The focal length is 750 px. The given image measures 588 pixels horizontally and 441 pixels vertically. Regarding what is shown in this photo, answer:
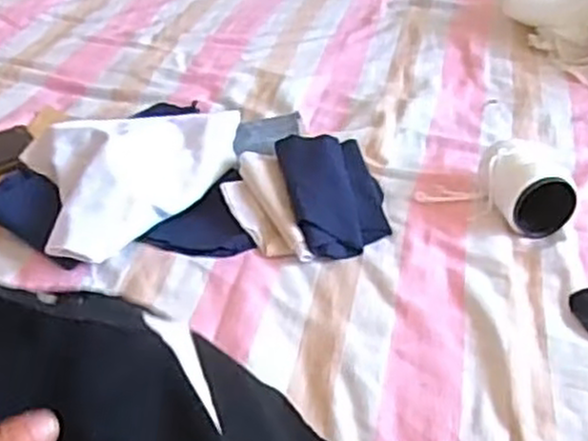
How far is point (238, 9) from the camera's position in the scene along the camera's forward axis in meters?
1.150

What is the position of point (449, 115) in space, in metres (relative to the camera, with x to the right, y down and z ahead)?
(0.184, -0.124, 0.880)

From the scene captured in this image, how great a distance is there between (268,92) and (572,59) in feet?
1.378

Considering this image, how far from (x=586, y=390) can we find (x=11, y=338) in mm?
394

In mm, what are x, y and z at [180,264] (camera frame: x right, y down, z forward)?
(-98, 38, 661)

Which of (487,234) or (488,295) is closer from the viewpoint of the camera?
(488,295)

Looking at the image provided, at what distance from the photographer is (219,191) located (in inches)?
28.70

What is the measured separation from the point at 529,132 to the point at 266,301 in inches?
16.03

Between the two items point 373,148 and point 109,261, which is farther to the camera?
point 373,148

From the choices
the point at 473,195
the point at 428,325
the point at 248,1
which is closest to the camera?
the point at 428,325

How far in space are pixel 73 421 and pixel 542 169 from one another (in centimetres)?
48.9

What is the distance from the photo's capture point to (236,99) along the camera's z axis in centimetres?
91.2

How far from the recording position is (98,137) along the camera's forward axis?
0.712 metres

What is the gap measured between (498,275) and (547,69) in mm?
455

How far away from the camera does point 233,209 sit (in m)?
0.707

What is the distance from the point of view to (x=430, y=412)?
20.53 inches

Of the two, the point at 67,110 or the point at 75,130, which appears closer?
the point at 75,130

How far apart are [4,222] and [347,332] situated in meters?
0.328

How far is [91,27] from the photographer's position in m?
1.111

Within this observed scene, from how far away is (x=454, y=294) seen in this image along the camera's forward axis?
2.055 ft

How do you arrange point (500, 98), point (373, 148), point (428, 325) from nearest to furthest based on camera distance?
point (428, 325) < point (373, 148) < point (500, 98)

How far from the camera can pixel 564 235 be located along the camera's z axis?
0.689 m

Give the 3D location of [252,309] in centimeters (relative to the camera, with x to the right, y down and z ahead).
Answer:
(-3.4, 7.2, 61.6)
